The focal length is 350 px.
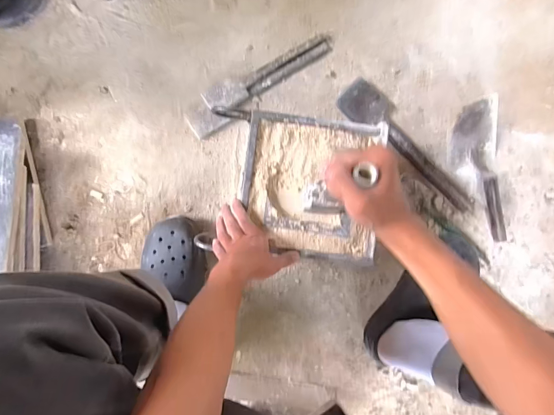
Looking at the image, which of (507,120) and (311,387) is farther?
(507,120)

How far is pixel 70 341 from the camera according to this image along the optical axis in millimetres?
229

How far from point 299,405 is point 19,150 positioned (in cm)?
64.0

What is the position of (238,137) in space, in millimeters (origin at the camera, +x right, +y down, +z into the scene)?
(-78, -141, 704)

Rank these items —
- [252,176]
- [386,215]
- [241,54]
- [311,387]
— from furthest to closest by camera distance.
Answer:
[241,54], [311,387], [252,176], [386,215]

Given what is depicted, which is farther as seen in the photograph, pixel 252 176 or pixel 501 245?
pixel 501 245

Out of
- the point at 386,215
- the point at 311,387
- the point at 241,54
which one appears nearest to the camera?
the point at 386,215

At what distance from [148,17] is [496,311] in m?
0.780

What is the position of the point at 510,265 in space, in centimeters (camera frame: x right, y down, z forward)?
(47.2, 11.6, 72.7)

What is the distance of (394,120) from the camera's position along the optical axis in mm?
721

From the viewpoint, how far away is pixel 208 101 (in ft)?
2.228

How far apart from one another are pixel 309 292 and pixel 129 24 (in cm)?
66.0

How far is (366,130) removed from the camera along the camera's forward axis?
1.919 ft

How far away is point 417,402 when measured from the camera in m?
0.700

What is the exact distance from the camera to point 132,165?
0.687 m

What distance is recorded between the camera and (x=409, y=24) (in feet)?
2.428

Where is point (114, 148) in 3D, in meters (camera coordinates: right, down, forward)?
(-0.321, -0.116, 0.686)

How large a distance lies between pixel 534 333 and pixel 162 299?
1.333ft

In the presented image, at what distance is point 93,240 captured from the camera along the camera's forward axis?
67.6cm

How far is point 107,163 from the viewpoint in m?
0.684

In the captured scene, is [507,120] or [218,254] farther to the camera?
[507,120]

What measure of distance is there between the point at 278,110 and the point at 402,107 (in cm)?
25.4

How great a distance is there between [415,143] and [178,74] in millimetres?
504
